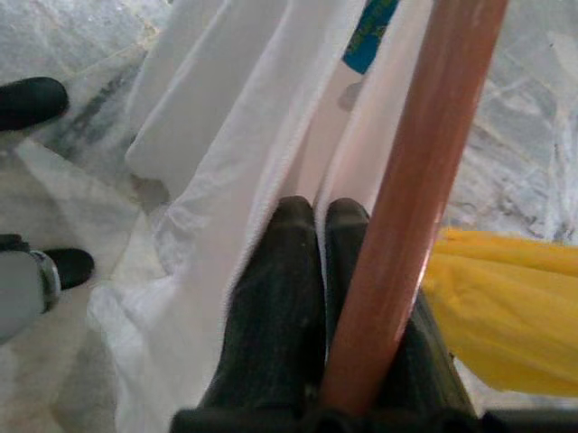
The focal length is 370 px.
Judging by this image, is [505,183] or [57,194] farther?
[505,183]

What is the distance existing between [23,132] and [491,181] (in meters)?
1.14

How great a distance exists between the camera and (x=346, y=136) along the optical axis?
8.8cm

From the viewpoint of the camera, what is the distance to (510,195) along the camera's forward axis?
1.11 metres

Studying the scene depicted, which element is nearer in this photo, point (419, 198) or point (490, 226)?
point (419, 198)

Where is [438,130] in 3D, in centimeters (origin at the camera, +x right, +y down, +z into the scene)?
(2.7, -1.4, 6.5)

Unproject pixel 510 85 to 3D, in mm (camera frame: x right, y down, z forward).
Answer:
(705, -397, 1159)

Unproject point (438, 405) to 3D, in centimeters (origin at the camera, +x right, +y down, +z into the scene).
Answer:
(2.6, 3.3, 6.2)

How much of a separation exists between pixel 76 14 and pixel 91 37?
0.04 meters

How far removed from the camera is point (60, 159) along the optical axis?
0.62 m

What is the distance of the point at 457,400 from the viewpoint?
0.06 metres

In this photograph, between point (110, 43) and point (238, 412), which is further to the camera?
point (110, 43)

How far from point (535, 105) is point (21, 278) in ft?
4.69

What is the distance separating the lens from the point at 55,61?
63.2cm

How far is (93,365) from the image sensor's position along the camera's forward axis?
62.5 centimetres

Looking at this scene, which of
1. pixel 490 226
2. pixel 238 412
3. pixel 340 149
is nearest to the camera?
pixel 238 412

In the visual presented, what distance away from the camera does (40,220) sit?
60.7 cm

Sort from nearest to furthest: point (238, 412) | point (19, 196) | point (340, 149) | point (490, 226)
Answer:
point (238, 412)
point (340, 149)
point (19, 196)
point (490, 226)

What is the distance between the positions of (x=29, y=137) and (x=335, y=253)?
0.70 m

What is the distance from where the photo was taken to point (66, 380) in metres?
0.61

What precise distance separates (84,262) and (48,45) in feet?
1.24

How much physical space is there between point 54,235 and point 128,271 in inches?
5.21

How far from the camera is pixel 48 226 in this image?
2.007 feet
